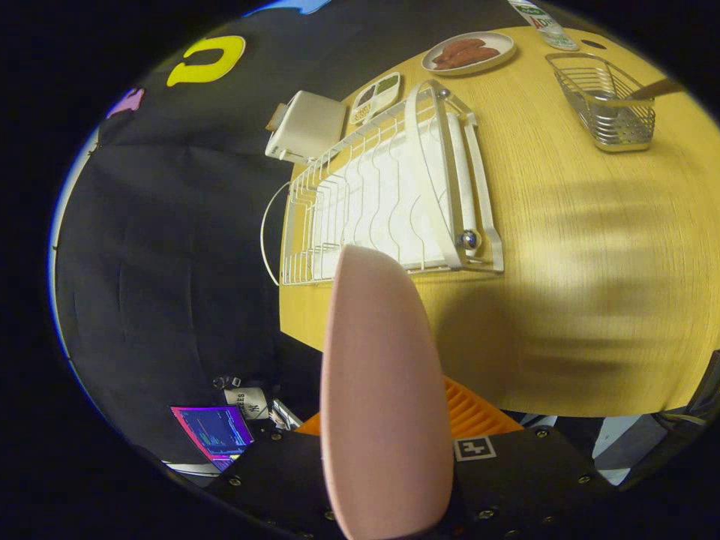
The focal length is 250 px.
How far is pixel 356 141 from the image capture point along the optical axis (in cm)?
47.0

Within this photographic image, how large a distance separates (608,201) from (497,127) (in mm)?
174

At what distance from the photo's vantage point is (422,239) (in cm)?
30.6

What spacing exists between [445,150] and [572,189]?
133 millimetres

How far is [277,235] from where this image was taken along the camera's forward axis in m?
1.06

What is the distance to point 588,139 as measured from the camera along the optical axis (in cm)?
12.9

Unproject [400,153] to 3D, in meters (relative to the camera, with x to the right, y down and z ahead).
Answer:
(0.054, -0.213, 0.346)

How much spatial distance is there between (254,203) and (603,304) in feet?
3.78

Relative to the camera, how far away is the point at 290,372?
3.484ft

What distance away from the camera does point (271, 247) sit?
1.05 meters

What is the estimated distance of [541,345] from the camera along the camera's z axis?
0.583 feet

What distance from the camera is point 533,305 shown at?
0.19m

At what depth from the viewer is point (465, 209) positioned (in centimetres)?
24.6

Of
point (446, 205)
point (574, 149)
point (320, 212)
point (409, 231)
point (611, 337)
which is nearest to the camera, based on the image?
point (611, 337)

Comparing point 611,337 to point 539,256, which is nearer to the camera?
point 611,337

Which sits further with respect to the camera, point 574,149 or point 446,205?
point 446,205

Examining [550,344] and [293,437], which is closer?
[293,437]

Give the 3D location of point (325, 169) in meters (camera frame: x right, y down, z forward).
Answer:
(-0.098, -0.285, 0.568)

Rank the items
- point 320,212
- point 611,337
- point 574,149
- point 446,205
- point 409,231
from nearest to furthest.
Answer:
point 611,337 → point 574,149 → point 446,205 → point 409,231 → point 320,212

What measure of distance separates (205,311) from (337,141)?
2.831 feet

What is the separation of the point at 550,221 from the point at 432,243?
14.7 cm

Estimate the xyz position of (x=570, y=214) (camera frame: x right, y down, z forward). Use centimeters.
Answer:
(19.0, -6.4, 16.1)

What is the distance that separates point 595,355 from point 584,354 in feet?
0.04
